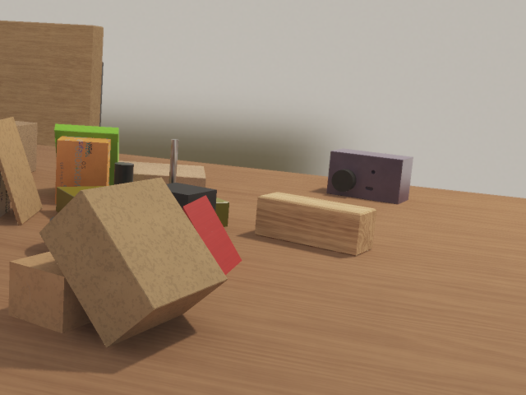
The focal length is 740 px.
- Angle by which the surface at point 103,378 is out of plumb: 90 degrees
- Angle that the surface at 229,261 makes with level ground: 55 degrees
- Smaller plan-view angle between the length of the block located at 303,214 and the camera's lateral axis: 30 degrees
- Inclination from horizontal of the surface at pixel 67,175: 90 degrees
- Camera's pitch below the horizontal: 10 degrees
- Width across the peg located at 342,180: 3 centimetres
